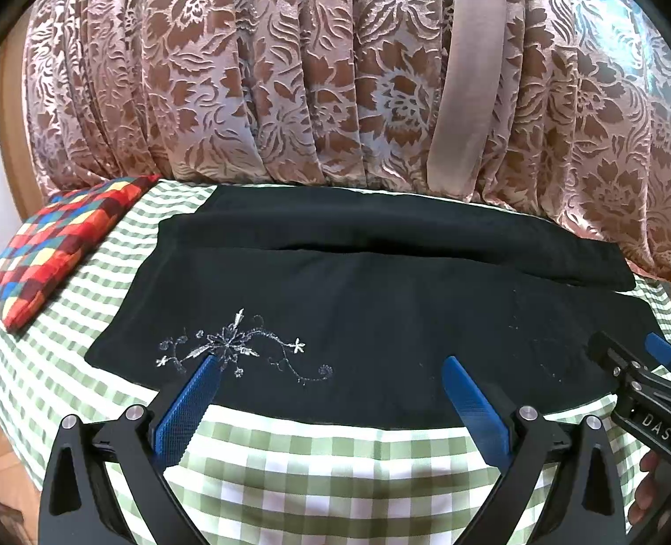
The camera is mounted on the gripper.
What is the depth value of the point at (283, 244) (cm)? 30.4 cm
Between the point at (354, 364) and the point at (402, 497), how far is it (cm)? 10.8 cm
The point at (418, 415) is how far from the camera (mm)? 172 mm
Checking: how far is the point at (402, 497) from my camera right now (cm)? 12.8 cm
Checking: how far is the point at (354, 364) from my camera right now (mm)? 202 mm
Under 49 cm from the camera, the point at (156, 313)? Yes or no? Yes
